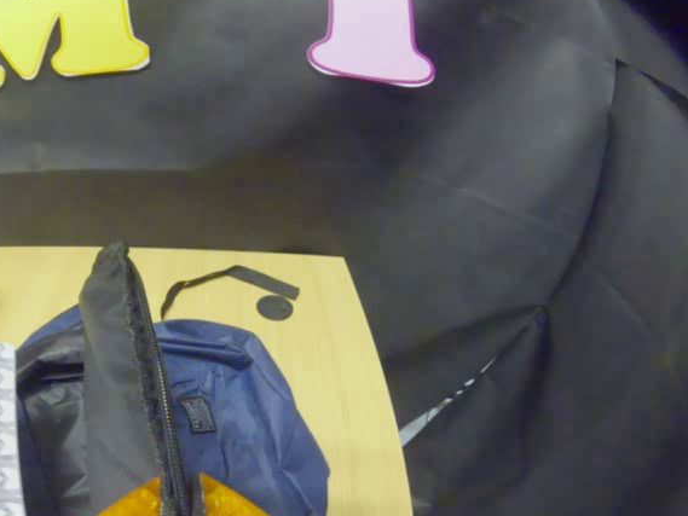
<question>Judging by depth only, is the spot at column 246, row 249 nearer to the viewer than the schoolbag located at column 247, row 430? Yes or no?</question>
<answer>no</answer>
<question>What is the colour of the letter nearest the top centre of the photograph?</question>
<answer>Pink with a darker border</answer>
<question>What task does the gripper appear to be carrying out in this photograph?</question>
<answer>The gripper appears to be handling a dark zipped item over a bag on a table.</answer>
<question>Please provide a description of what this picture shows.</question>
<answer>The picture shows a gripper at a dark zipped item above a blue bag on a light wooden table, with a black backdrop bearing colourful letters behind it.</answer>
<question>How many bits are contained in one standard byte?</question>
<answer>Eight bits</answer>
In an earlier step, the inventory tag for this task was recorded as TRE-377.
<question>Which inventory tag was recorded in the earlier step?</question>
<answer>The recorded inventory tag was TRE-377.</answer>
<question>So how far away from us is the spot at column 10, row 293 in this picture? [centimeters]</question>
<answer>about 45.9 cm</answer>
